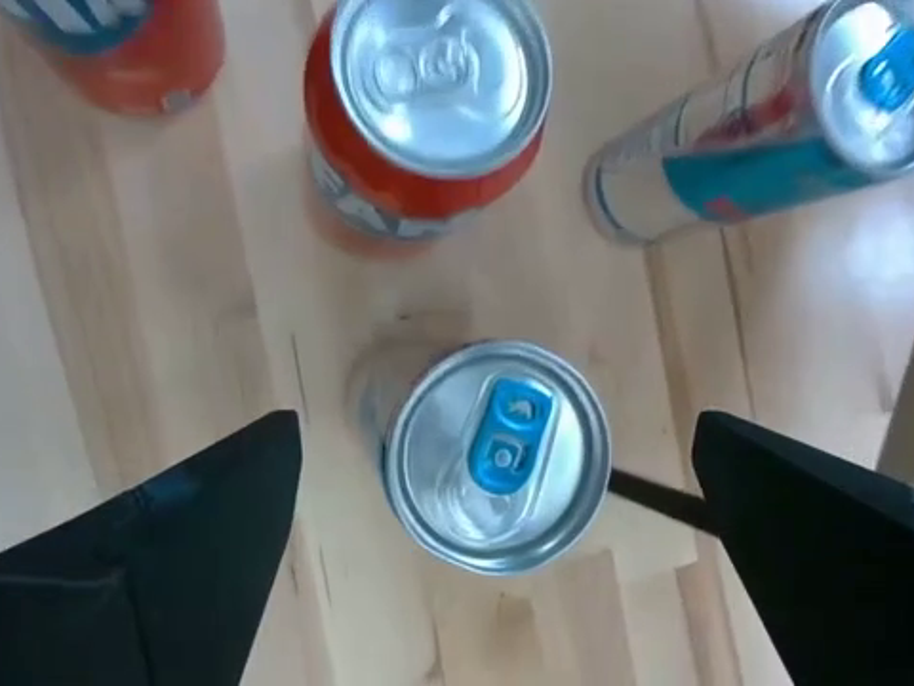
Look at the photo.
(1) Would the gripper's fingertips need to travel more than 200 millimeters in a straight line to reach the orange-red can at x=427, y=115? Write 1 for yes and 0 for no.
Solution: 0
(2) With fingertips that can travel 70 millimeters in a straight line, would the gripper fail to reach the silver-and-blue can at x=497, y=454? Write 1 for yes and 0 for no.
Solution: 0
